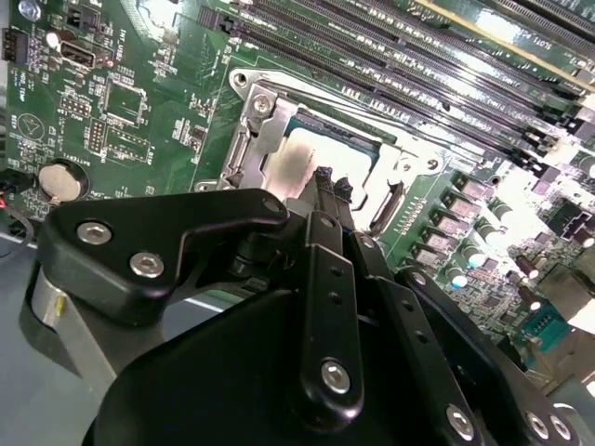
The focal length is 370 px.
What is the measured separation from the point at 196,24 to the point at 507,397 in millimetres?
161

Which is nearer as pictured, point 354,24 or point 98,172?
point 354,24

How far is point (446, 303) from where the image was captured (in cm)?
11.2

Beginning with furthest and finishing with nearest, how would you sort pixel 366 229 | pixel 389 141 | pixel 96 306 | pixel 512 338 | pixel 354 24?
pixel 512 338 > pixel 366 229 > pixel 389 141 > pixel 354 24 > pixel 96 306

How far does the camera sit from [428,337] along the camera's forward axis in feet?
0.275

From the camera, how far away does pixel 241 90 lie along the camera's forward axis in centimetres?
15.7

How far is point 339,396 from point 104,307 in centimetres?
4.5

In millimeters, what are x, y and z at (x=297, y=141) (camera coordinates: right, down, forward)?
(1, -35, 161)

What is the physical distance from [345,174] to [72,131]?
0.129 meters

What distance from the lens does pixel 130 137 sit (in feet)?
0.562

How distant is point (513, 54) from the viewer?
146 millimetres

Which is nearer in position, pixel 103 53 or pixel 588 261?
pixel 103 53

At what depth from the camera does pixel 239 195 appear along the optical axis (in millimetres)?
109

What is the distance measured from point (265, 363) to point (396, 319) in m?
0.035

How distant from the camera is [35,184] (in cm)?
18.5

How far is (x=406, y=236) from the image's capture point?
189mm

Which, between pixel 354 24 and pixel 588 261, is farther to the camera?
pixel 588 261

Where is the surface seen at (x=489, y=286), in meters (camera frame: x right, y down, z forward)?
(0.107, 0.036, 0.202)

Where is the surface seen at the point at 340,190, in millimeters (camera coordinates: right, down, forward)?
(19, -13, 155)

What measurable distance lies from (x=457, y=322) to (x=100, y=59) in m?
0.163

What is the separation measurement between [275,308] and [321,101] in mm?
104

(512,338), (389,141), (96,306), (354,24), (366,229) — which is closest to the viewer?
(96,306)

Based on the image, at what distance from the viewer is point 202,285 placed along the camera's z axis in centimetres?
9.9
